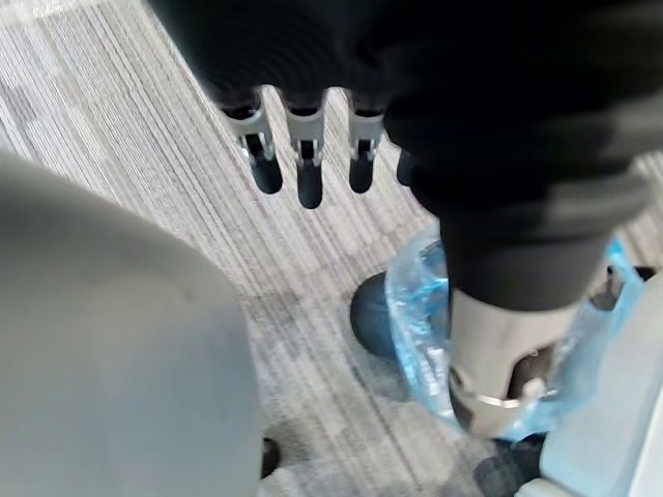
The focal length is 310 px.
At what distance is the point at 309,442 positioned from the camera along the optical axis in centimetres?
52.1

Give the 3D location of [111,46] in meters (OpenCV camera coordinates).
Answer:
(-0.395, -0.366, 0.537)

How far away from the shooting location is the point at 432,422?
1.960ft

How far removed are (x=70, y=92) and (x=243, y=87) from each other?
0.626 metres

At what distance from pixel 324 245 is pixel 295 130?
0.462 metres

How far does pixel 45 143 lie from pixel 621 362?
966 millimetres

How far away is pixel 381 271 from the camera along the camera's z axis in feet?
2.032

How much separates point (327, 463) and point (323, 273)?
1.051 feet

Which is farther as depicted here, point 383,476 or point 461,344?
point 383,476

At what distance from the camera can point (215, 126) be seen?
568mm

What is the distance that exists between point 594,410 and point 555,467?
108mm

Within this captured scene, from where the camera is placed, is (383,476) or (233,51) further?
(383,476)

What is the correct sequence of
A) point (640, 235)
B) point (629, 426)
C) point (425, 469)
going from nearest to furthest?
point (629, 426), point (425, 469), point (640, 235)

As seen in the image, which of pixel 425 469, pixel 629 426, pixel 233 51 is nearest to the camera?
pixel 233 51

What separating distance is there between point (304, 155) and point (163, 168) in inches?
18.85

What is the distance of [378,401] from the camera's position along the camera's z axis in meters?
0.572

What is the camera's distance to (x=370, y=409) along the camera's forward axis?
22.19 inches

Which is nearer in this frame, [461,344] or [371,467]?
[461,344]

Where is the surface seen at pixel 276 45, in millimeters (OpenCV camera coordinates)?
(-13, -44, 64)

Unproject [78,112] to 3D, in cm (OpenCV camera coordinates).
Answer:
(-42.0, -23.3, 50.0)

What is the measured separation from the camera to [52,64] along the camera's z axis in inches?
19.73

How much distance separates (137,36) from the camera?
555 mm

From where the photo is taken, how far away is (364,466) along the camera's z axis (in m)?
0.542
